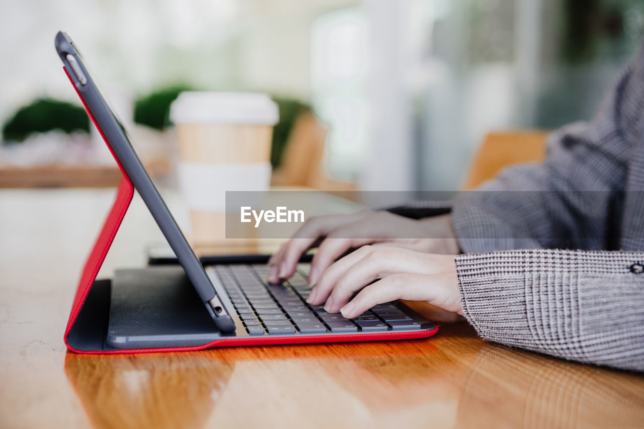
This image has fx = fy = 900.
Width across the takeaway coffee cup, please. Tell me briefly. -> Probably around 7.4 centimeters.
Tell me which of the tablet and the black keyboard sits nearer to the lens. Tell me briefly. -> The tablet, I think.
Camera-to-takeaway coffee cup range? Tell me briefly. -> About 71.4 centimeters.
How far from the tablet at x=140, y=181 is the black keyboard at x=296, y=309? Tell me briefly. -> My estimate is 12.6 centimeters.
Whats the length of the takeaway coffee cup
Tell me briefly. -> Looks like 12.4 centimeters.
